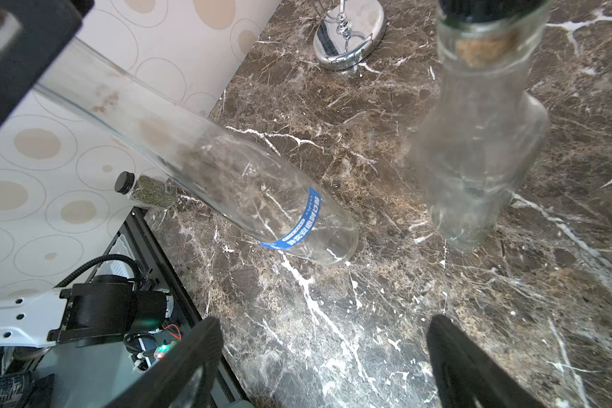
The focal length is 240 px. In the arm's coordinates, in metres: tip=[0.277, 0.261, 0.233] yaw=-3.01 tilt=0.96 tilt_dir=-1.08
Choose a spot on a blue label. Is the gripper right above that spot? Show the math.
Blue label: pixel (298, 227)
Spot straight below the gripper: (412, 313)
Error right in the image: about -0.056 m
Error up in the image: about 0.061 m
Image right, in the arm's axes = (cos(yaw), sin(yaw)) = (cos(-3.01), sin(-3.01)) = (-0.991, -0.131)
Image up, in the arm's axes = (-sin(yaw), cos(yaw)) = (0.131, -0.991)
Move = error right * image right + error up * image up = -0.056 * (-0.991, -0.131) + 0.061 * (0.131, -0.991) = (0.063, -0.053) m
New position = tip + move = (0.277, 0.261) + (0.063, -0.053) = (0.340, 0.208) m
Length of the move = sqrt(0.063^2 + (-0.053)^2) = 0.082 m
Lined up (within 0.02 m)? 0.082 >= 0.02, so no
